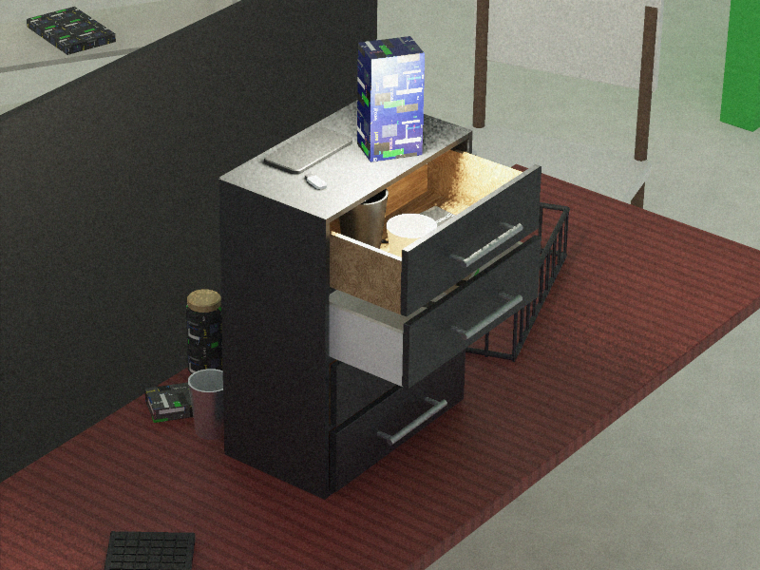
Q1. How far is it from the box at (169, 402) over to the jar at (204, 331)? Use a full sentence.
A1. Measured point to point, the box at (169, 402) and the jar at (204, 331) are 0.14 metres apart.

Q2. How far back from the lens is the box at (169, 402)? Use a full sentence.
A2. The distance between the lens and the box at (169, 402) is 4.12 metres.

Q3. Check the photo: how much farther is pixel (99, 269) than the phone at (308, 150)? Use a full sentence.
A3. With the phone at (308, 150) set to zero depth, pixel (99, 269) sits at 0.72 metres.

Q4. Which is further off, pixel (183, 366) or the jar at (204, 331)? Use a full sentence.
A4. Of pixel (183, 366) and the jar at (204, 331), the more distant from the viewpoint is pixel (183, 366).

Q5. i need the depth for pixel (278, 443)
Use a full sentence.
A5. Looking through the camera, pixel (278, 443) is about 3.94 metres away.

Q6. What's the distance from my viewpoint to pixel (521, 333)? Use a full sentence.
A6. Relative to the camera, pixel (521, 333) sits at a depth of 4.32 metres.

